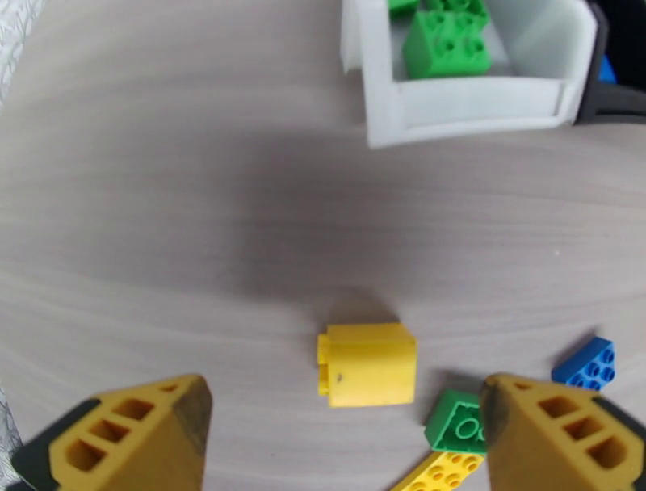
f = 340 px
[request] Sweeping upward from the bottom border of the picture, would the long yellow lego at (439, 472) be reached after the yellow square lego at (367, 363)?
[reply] no
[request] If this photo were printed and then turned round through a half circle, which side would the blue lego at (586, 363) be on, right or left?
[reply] left
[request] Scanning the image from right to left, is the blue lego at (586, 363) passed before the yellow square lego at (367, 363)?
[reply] yes
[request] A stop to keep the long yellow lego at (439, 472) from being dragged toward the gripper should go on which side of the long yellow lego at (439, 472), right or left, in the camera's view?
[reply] left
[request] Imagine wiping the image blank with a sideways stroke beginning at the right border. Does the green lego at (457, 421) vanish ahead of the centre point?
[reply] yes
